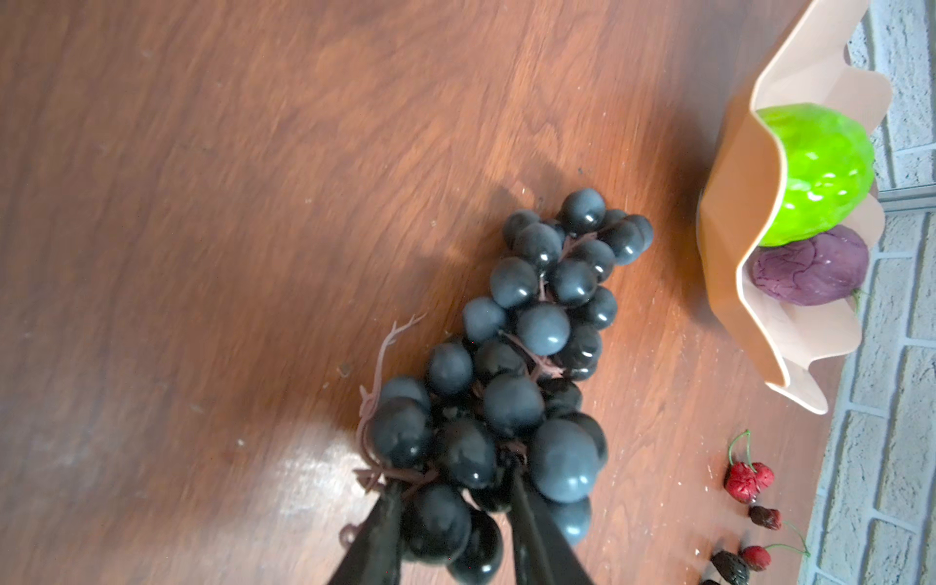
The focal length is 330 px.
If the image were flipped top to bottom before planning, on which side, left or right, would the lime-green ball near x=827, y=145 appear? right
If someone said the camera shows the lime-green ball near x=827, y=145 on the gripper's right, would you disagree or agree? agree
